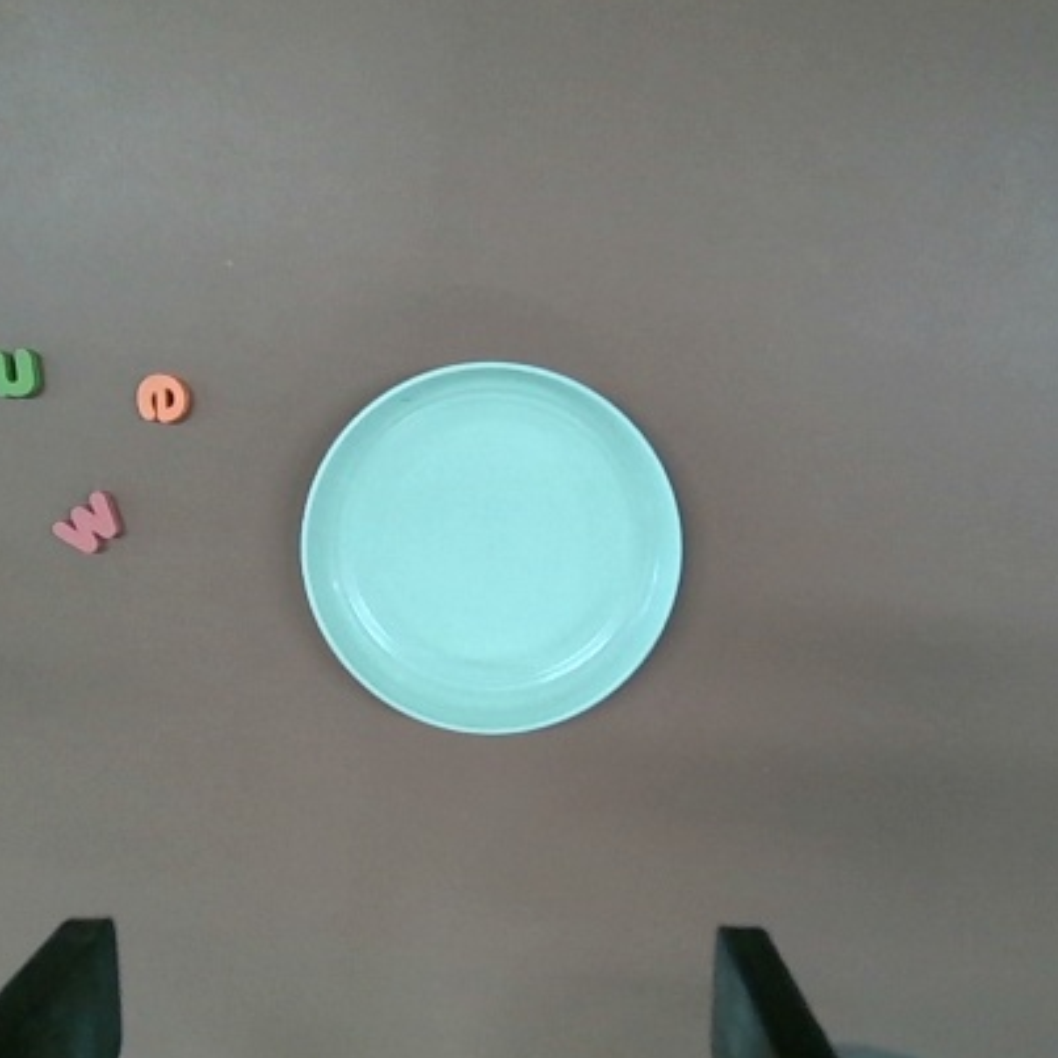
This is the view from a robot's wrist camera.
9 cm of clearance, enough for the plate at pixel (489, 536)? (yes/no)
No
